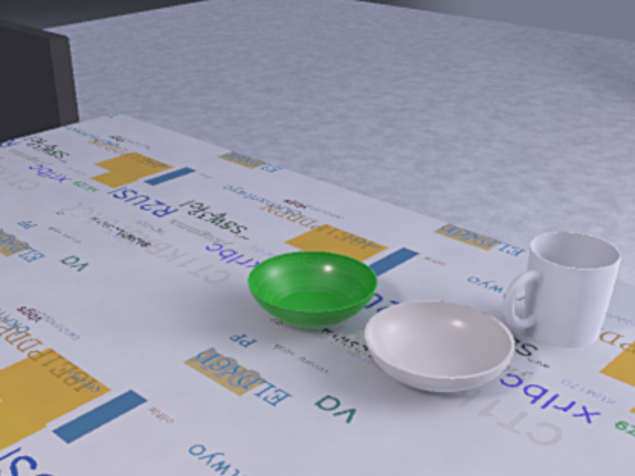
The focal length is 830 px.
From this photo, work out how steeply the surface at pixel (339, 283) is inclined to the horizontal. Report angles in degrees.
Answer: 44
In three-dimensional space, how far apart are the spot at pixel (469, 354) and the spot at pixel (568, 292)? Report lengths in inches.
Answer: 4
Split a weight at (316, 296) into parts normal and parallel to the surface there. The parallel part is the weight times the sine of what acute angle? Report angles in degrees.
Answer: 2
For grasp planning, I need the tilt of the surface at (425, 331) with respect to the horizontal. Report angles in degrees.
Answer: 37
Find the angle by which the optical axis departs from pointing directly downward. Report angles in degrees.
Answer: 65
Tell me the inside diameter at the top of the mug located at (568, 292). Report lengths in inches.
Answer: 3
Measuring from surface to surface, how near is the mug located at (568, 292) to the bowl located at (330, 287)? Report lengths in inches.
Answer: 4
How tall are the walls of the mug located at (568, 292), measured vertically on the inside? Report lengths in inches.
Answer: 3
